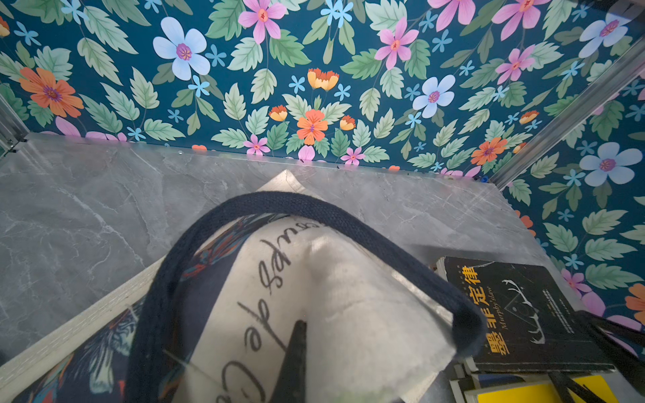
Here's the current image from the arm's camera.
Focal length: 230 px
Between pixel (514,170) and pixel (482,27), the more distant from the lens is pixel (514,170).
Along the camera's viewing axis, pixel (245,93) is 0.451 metres out.
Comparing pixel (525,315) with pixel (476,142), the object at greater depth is pixel (476,142).
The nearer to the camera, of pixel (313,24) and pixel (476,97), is pixel (313,24).
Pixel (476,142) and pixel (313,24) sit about 0.486 metres from each other.
